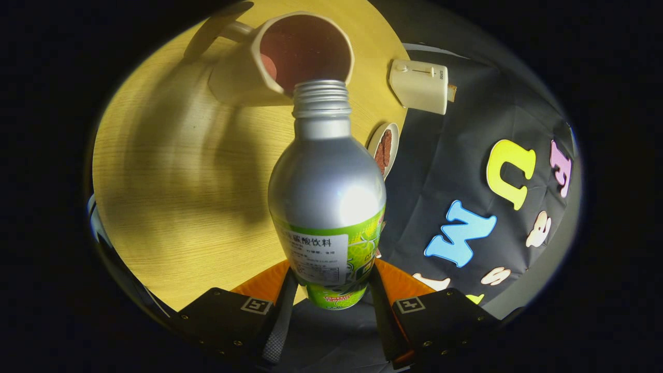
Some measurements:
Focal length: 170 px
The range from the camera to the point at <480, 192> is 0.53 meters.
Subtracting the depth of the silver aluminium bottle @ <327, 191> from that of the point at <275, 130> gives 0.14 meters.
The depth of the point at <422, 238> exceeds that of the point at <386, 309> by 0.60 meters.
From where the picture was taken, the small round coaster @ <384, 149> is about 0.47 meters away.
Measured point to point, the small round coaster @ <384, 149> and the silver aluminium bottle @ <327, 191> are 0.45 meters apart.
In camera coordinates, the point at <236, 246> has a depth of 0.23 meters.
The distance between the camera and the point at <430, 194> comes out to 0.64 meters.
